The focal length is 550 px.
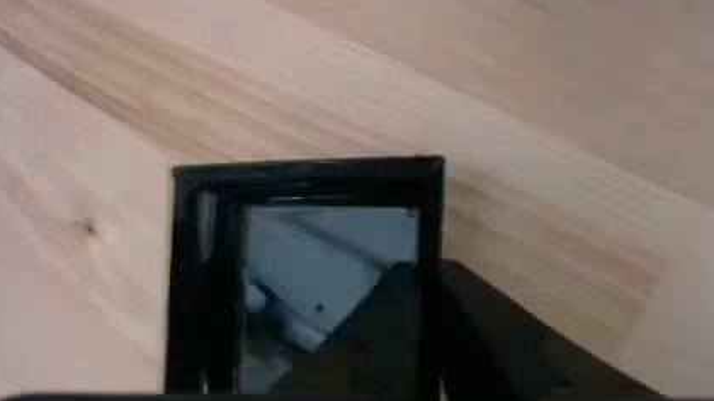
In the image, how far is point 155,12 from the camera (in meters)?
0.154

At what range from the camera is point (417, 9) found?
127 millimetres

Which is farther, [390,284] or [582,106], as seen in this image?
[582,106]

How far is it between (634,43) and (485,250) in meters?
0.053

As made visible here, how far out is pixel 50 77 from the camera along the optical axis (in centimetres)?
16.7

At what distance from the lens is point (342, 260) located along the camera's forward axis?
0.117 metres

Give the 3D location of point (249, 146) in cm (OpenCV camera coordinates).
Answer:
(-2.7, -1.4, 14.0)

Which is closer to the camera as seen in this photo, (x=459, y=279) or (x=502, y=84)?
(x=459, y=279)

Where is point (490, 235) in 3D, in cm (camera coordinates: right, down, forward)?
(2.8, 0.7, 11.6)

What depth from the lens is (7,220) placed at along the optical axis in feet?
0.555

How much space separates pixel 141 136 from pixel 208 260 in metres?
0.056

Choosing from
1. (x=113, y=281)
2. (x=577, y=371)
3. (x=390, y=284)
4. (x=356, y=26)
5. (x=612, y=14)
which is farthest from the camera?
(x=113, y=281)

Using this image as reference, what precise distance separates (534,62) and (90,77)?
124 millimetres

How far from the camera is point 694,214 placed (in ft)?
0.338

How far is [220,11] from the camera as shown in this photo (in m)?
0.147

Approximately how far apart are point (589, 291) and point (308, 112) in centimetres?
7.5

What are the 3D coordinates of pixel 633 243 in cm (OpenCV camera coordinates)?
(5.5, 0.9, 10.7)

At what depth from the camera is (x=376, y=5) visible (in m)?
0.130

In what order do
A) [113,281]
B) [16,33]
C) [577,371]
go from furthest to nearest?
1. [16,33]
2. [113,281]
3. [577,371]

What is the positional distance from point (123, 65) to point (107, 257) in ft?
0.178

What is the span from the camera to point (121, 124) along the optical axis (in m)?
0.156

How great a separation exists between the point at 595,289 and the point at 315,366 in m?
0.069

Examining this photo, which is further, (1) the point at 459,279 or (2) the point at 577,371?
(1) the point at 459,279
